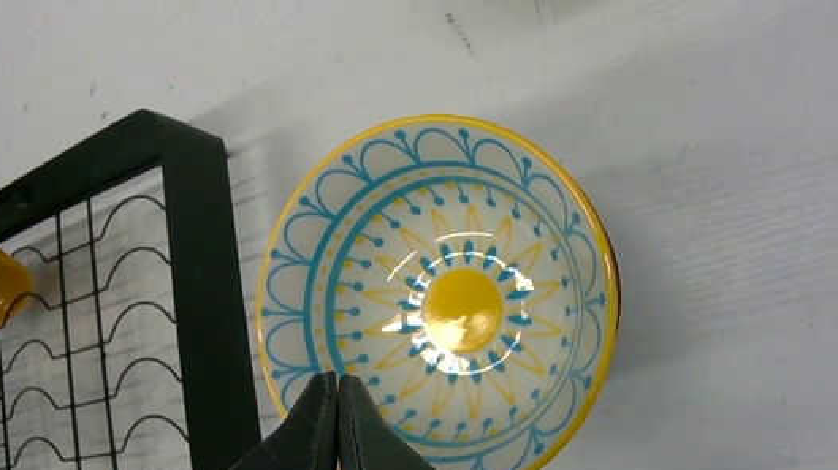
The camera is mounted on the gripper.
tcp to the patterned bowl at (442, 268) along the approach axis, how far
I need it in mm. 81 mm ahead.
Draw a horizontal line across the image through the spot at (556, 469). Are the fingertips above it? Yes.
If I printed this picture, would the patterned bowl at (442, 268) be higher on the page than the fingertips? Yes.
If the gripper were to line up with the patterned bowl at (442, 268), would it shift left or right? Easy: right.
